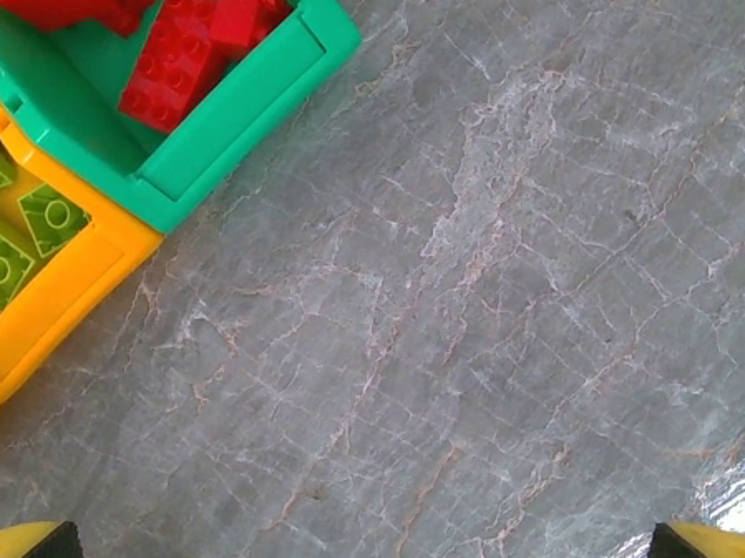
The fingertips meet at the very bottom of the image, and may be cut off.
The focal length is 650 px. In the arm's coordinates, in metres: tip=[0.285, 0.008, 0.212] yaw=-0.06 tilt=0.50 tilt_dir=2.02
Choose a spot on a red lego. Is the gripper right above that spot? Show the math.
Red lego: pixel (181, 65)
Where the gripper would land: (479, 380)
Error right in the picture: about -0.131 m
Error up in the picture: about 0.141 m
Picture right, in the arm's axes = (cos(yaw), sin(yaw)) = (cos(-0.06), sin(-0.06)) = (0.998, -0.060)
Picture up, in the arm's axes = (-sin(yaw), cos(yaw)) = (0.060, 0.998)
Move = error right * picture right + error up * picture up = -0.131 * (0.998, -0.060) + 0.141 * (0.060, 0.998) = (-0.122, 0.149) m
Goal = tip + move = (0.285, 0.008) + (-0.122, 0.149) = (0.163, 0.157) m
Length of the move = sqrt((-0.122)^2 + 0.149^2) = 0.193 m
Lined up (within 0.02 m)? 0.193 >= 0.02, so no
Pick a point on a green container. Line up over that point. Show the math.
Green container: pixel (60, 82)
Where the gripper would land: (479, 380)
Error right in the picture: about -0.181 m
Error up in the picture: about 0.133 m
Picture right, in the arm's axes = (cos(yaw), sin(yaw)) = (cos(-0.06), sin(-0.06)) = (0.998, -0.060)
Picture up, in the arm's axes = (-sin(yaw), cos(yaw)) = (0.060, 0.998)
Move = error right * picture right + error up * picture up = -0.181 * (0.998, -0.060) + 0.133 * (0.060, 0.998) = (-0.173, 0.144) m
Goal = tip + move = (0.285, 0.008) + (-0.173, 0.144) = (0.112, 0.152) m
Length of the move = sqrt((-0.173)^2 + 0.144^2) = 0.225 m
Lined up already (within 0.02 m)? 0.225 >= 0.02, so no
